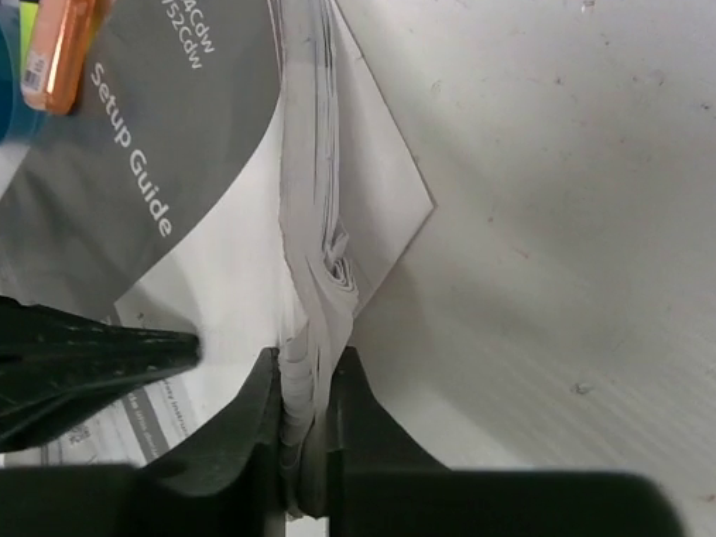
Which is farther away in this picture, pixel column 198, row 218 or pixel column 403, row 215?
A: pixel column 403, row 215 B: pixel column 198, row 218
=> B
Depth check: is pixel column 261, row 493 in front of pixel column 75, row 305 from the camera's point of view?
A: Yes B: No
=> A
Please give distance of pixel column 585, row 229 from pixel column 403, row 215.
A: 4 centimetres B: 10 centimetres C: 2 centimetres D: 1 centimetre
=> A
